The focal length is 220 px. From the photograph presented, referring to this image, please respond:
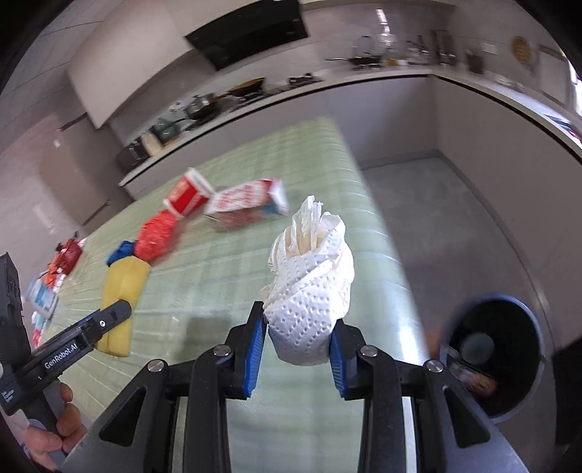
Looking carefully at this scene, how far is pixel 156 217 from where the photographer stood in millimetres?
345

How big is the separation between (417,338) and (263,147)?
0.475 m

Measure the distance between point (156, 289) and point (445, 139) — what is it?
1.970m

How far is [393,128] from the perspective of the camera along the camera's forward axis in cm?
142.2

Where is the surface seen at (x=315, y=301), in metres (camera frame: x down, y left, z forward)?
(0.023, -0.011, 0.101)

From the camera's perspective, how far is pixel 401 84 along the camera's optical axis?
3.686 ft

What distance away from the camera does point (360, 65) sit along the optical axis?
4.151 feet

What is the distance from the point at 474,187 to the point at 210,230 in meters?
1.676

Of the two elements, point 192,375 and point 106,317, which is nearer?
point 192,375

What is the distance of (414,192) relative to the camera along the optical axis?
4.601ft

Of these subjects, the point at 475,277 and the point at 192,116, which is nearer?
the point at 475,277

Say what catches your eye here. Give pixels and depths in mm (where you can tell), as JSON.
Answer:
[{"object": "dark round bin", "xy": [494, 359]}, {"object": "crumpled white paper towel", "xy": [313, 280], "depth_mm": 107}]

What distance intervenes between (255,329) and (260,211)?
21.4 cm

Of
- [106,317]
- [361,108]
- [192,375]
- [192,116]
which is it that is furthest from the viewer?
[192,116]

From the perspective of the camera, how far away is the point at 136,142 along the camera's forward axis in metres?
1.550

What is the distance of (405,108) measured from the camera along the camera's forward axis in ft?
4.167

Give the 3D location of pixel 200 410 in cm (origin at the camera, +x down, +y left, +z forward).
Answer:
(4.4, 2.5, 4.6)

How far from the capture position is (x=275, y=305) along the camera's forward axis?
0.104 m
